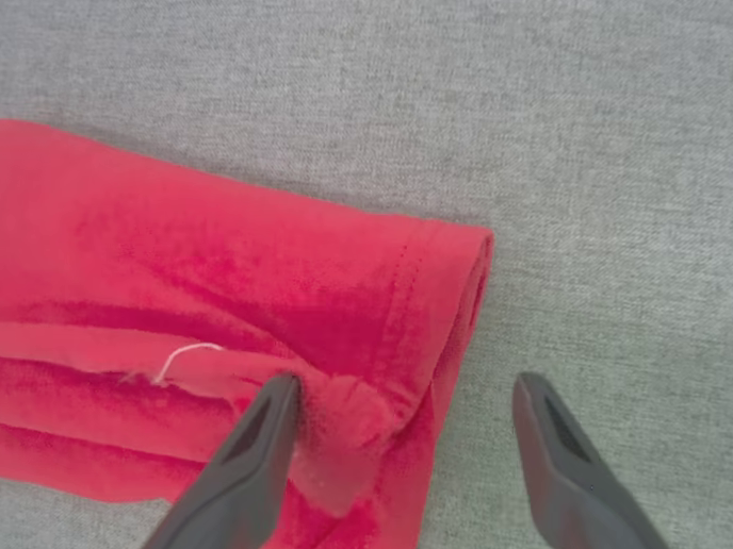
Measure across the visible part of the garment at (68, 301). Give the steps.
Actual span ≈ 11.1 cm
Opposite edges: (27, 481), (105, 146)
Apparent span = √((105 − 27)² + (481 − 146)²) = 344 px
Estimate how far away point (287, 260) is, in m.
0.134
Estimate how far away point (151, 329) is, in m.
0.144
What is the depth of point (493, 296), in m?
0.151
